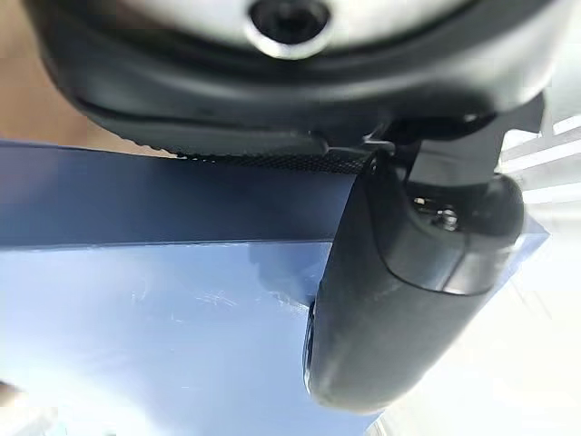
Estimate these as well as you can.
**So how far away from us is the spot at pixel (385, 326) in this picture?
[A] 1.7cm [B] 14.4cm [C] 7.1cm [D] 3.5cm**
C

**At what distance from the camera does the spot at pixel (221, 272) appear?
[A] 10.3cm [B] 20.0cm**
A

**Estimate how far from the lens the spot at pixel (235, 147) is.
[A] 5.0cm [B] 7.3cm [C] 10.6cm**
B

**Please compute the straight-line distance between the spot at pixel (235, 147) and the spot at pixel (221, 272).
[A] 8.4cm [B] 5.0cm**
B

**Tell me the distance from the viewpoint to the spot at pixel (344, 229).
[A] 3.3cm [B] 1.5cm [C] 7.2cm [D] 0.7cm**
C

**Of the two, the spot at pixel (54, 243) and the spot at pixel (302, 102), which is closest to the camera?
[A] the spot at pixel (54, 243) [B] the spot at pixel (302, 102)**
B

